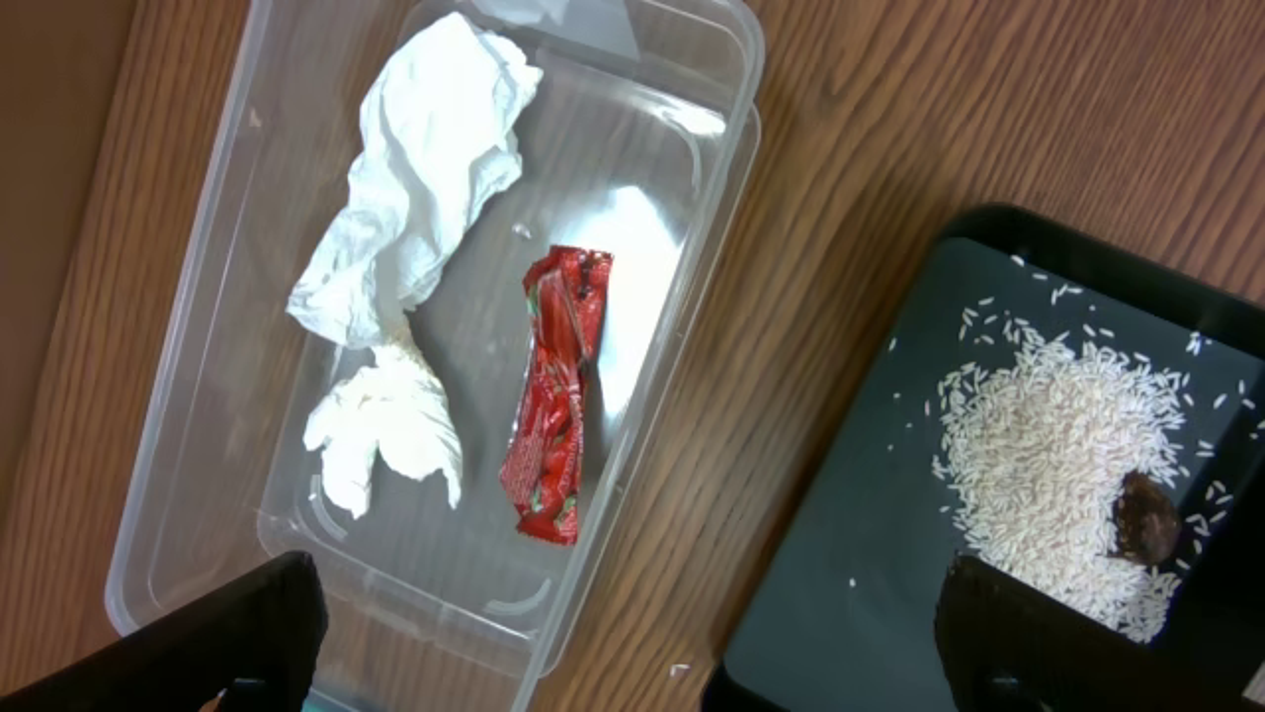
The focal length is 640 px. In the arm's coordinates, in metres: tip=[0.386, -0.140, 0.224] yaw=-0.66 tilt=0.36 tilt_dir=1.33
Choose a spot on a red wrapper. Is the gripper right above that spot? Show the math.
Red wrapper: at (564, 283)
Going straight down, the gripper lands at: (699, 379)
Error right in the picture ≈ -0.063 m
Error up in the picture ≈ 0.047 m
Picture right, in the arm's axes = (cos(yaw), sin(yaw)) = (cos(-0.66), sin(-0.66)) = (0.790, -0.613)
Picture up, in the arm's axes = (-sin(yaw), cos(yaw)) = (0.613, 0.790)
Move = error right × picture right + error up × picture up = -0.063 × (0.790, -0.613) + 0.047 × (0.613, 0.790) = (-0.021, 0.076) m
New position = tip + move = (0.386, -0.140) + (-0.021, 0.076) = (0.365, -0.064) m
Distance to move = √((-0.021)² + 0.076²) = 0.079 m
Lined up (within 0.02 m)? 0.079 ≥ 0.02, so no
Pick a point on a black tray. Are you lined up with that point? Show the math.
Black tray: at (833, 645)
Going straight down, the gripper lands at: (699, 379)
Error right in the picture ≈ 0.070 m
Error up in the picture ≈ -0.132 m
Picture right, in the arm's axes = (cos(yaw), sin(yaw)) = (cos(-0.66), sin(-0.66)) = (0.790, -0.613)
Picture up, in the arm's axes = (-sin(yaw), cos(yaw)) = (0.613, 0.790)
Move = error right × picture right + error up × picture up = 0.070 × (0.790, -0.613) + (-0.132) × (0.613, 0.790) = (-0.026, -0.147) m
New position = tip + move = (0.386, -0.140) + (-0.026, -0.147) = (0.360, -0.287) m
Distance to move = √((-0.026)² + (-0.147)²) = 0.149 m
Lined up (within 0.02 m)? 0.149 ≥ 0.02, so no
